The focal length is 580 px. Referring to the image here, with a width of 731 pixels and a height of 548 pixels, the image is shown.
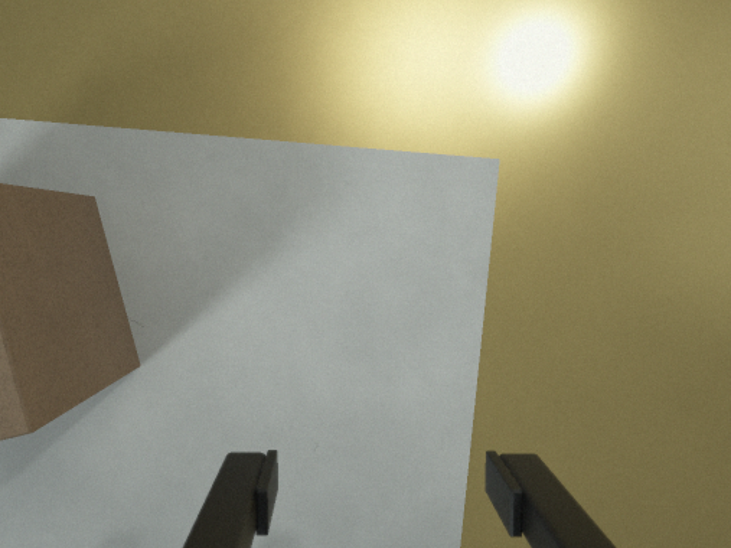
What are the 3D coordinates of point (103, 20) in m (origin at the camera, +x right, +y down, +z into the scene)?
(-0.127, -0.122, 0.270)

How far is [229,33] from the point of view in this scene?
0.272m

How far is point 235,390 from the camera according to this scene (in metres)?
0.284

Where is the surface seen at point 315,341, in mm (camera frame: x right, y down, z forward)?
(-25, 33, 283)

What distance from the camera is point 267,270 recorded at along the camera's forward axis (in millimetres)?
280

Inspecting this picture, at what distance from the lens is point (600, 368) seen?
286mm

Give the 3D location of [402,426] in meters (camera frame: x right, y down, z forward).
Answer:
(0.018, 0.074, 0.286)

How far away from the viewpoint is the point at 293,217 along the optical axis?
10.95 inches

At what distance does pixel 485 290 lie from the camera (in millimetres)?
282

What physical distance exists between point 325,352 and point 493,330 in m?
0.082

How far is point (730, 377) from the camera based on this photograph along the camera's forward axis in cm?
28.8

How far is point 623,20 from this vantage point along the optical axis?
0.902 ft

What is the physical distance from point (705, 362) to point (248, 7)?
27.5 centimetres

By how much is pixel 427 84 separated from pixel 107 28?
0.157 metres

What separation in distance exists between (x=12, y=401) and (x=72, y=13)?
19.0 centimetres

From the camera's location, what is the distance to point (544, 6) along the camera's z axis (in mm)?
274
